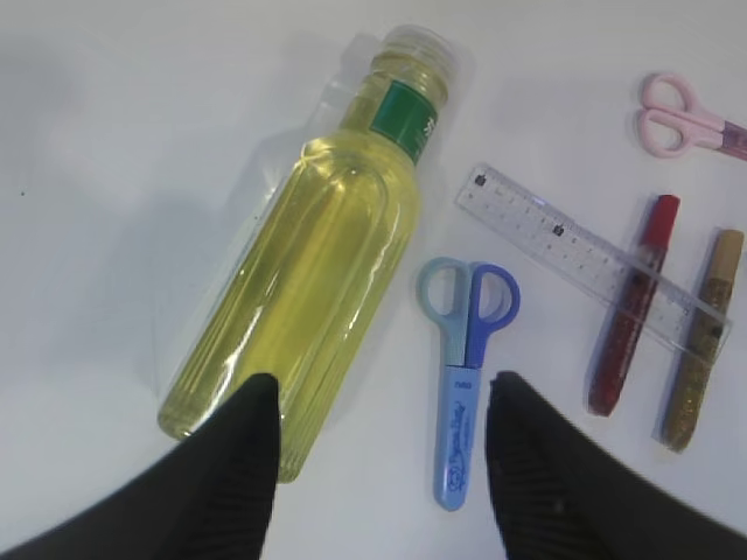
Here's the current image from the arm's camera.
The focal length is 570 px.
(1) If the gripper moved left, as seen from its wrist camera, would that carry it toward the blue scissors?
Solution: no
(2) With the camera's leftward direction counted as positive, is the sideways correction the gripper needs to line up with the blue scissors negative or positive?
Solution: negative
